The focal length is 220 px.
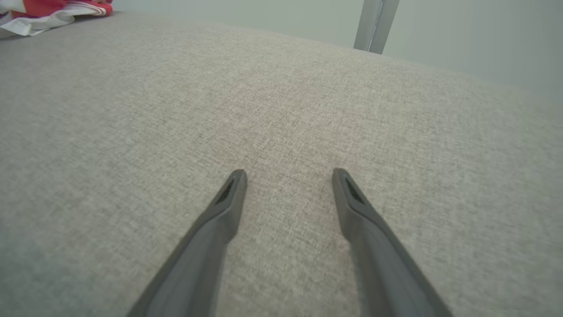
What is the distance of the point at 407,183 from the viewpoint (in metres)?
0.101

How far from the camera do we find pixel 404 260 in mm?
63

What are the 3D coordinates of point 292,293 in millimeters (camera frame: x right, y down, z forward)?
(4, 45, 72)

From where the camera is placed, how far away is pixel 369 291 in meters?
0.067

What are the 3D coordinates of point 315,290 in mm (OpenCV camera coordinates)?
(12, 45, 72)

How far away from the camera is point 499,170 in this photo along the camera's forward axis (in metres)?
0.109

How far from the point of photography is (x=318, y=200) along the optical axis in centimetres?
9.4

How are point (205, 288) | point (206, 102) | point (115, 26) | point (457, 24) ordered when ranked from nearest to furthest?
point (205, 288), point (206, 102), point (115, 26), point (457, 24)

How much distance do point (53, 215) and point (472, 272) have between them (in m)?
0.168

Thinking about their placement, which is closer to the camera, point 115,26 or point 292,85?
point 292,85

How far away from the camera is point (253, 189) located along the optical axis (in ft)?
0.318

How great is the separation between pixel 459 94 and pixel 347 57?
0.315ft

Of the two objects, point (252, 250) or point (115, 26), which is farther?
point (115, 26)

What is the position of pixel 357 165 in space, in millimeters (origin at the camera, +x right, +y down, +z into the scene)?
(39, 4, 108)

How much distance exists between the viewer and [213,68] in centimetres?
17.6

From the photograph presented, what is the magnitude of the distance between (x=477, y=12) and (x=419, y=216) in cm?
50.4

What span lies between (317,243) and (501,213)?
8.5 cm

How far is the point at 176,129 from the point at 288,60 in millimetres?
117

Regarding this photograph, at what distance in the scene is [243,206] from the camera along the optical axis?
0.091 m

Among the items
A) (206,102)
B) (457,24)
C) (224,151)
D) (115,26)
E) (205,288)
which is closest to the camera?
(205,288)

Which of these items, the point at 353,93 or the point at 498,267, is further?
the point at 353,93

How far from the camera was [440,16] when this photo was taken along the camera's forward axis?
1.312 feet
